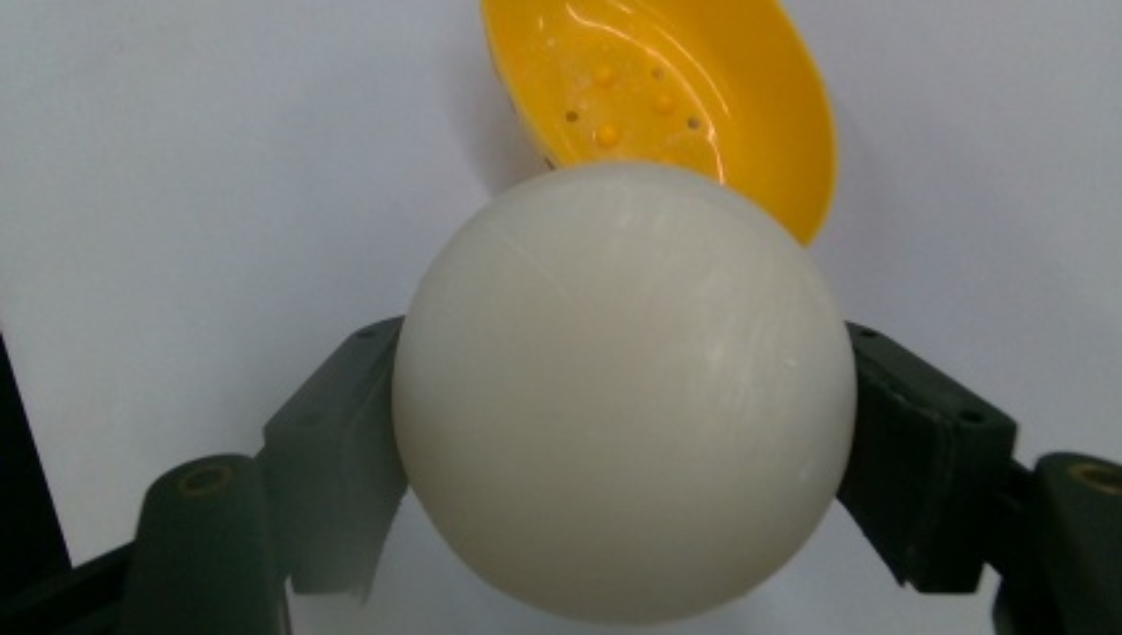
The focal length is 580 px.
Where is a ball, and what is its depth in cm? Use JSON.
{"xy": [625, 392], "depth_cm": 6.7}
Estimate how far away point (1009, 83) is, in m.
0.207
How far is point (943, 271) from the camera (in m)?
0.195
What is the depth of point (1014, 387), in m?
0.188
